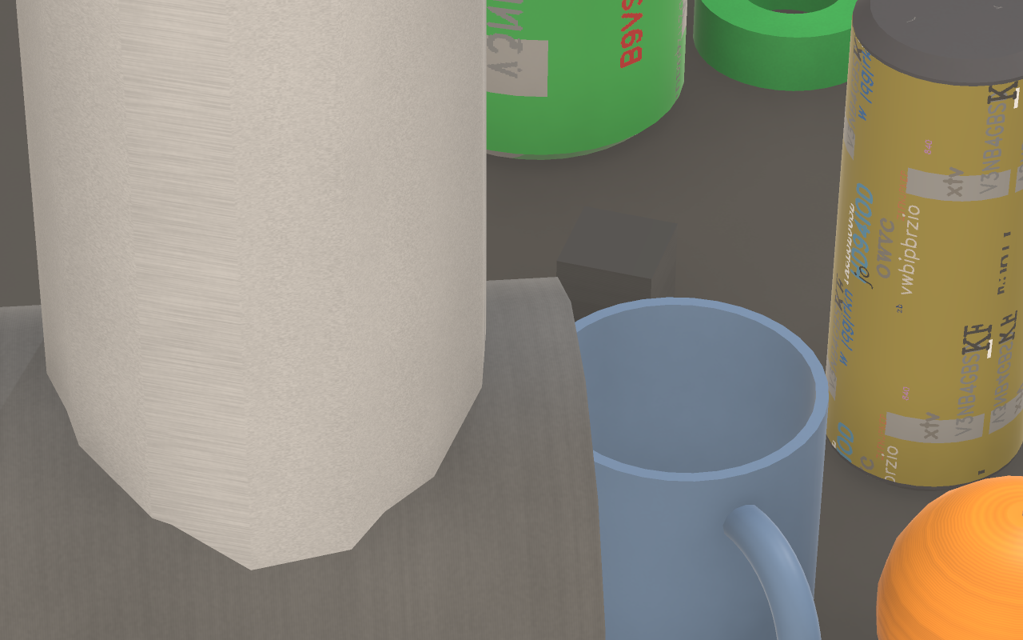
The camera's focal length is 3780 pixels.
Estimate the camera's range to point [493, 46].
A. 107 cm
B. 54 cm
A. 107 cm
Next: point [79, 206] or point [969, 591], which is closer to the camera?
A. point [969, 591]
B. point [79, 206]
B. point [79, 206]
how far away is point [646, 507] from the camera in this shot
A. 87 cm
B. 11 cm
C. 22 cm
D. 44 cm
A. 87 cm
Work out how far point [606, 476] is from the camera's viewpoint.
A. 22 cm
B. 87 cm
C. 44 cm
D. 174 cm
B. 87 cm
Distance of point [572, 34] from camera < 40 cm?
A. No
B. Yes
A. No
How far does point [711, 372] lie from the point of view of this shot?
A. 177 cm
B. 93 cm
B. 93 cm
